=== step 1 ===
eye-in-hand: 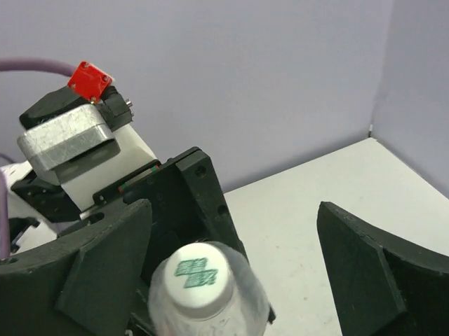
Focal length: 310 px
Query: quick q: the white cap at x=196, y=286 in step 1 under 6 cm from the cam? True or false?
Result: False.
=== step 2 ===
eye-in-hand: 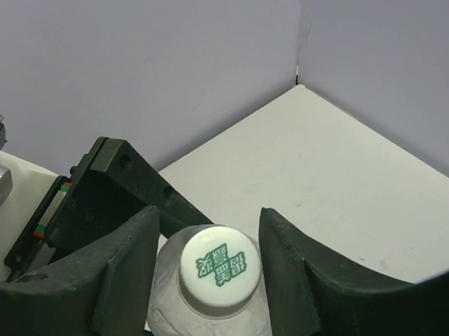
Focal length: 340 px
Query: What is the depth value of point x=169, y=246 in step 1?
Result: Approximately 23.1 cm.
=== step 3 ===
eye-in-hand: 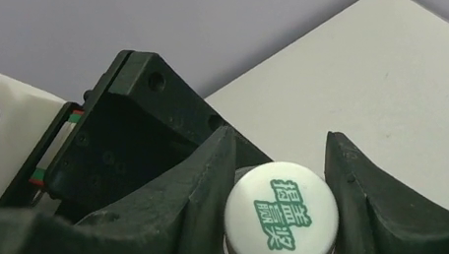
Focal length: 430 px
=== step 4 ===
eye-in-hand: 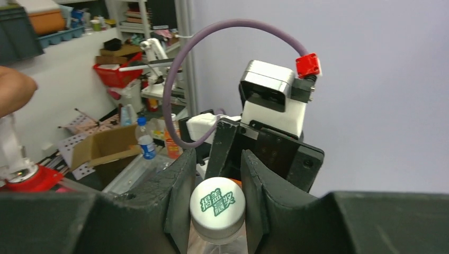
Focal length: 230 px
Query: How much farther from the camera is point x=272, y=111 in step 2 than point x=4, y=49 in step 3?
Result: 33.0 cm.
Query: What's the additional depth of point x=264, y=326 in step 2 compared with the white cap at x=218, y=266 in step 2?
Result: Approximately 2.8 cm.
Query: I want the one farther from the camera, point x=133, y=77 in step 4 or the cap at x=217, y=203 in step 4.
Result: Point x=133, y=77 in step 4.
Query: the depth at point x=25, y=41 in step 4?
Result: Approximately 169.6 cm.
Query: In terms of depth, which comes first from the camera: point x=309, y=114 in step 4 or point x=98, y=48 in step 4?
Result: Point x=309, y=114 in step 4.
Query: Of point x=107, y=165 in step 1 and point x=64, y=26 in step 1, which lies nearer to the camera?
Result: Point x=107, y=165 in step 1.
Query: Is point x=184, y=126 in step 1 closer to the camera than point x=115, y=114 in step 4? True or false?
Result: True.
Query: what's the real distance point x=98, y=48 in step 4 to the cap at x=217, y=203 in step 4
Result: Approximately 274.0 cm.
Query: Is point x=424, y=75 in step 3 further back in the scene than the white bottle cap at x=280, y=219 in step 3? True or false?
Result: True.
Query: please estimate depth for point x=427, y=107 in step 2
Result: Approximately 69.4 cm.
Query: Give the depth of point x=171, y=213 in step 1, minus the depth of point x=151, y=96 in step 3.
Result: 5.3 cm.
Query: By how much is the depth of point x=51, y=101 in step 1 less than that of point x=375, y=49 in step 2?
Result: 47.5 cm.
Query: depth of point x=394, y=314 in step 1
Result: Approximately 7.4 cm.
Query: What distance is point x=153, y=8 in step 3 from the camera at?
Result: Approximately 66.0 cm.
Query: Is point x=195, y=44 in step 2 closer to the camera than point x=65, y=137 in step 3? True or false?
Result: False.
